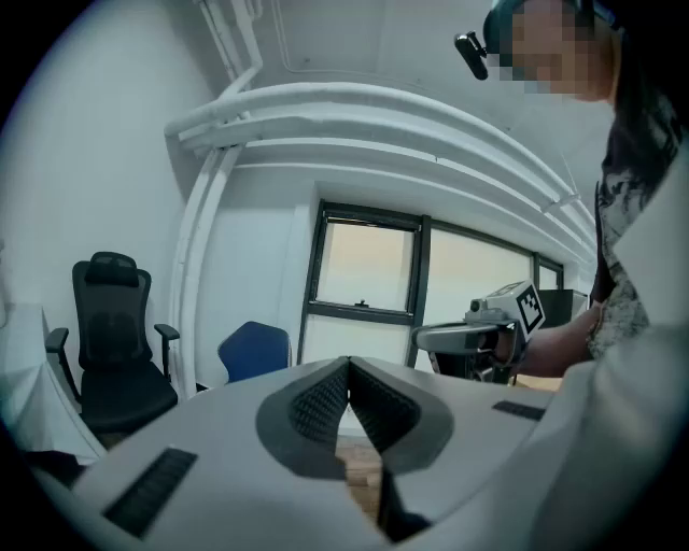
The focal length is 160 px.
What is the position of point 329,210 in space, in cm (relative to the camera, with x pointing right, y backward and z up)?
(-12.6, -131.4, 55.7)

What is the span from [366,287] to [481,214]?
1164 mm

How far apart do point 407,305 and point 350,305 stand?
0.480m

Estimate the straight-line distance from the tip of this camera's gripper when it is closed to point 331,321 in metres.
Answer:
1.230

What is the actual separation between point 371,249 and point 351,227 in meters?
0.261

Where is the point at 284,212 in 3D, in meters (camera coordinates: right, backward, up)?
(-0.416, -1.045, 0.441)

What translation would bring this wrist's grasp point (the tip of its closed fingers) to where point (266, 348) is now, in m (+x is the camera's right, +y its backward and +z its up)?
(-0.416, -0.649, -0.323)

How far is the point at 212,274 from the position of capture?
101.2 centimetres

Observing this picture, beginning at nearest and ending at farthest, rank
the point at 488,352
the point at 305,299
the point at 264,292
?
the point at 488,352
the point at 264,292
the point at 305,299

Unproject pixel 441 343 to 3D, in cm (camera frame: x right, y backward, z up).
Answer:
(11.7, -17.2, -8.2)

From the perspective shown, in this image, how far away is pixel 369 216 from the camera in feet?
4.298

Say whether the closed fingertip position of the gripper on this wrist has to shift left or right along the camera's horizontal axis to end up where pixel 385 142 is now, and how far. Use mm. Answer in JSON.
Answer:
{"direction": "right", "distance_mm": 247}

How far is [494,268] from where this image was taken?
1.322m

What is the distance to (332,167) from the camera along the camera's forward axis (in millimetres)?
1089

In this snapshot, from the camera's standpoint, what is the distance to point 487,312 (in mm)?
197

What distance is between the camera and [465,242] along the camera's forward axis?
4.403ft

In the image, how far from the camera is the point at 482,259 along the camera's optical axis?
1329 millimetres

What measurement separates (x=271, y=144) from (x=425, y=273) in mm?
1573

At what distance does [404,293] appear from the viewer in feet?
4.409

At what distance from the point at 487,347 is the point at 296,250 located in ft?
3.332

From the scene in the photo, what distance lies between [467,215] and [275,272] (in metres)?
1.596

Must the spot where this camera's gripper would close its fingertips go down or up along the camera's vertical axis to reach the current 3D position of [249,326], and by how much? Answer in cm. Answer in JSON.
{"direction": "down", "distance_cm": 23.4}

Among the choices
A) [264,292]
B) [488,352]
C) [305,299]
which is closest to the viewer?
[488,352]

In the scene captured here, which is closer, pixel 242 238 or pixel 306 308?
pixel 242 238

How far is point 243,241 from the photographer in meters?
1.030

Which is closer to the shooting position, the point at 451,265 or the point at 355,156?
the point at 355,156

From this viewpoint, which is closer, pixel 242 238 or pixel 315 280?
pixel 242 238
